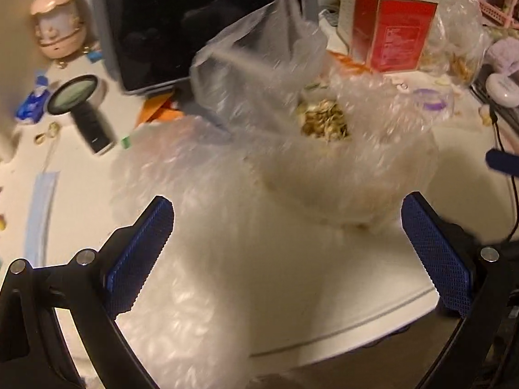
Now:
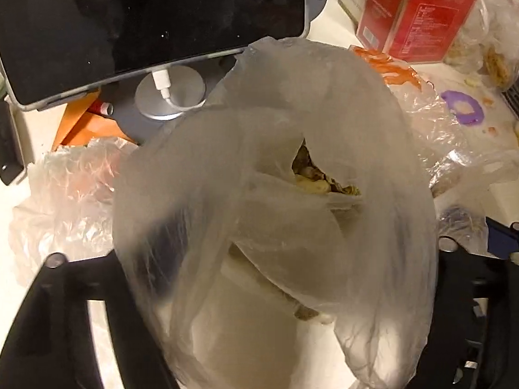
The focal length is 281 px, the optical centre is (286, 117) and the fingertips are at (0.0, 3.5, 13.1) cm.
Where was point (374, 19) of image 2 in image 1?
[359, 42]
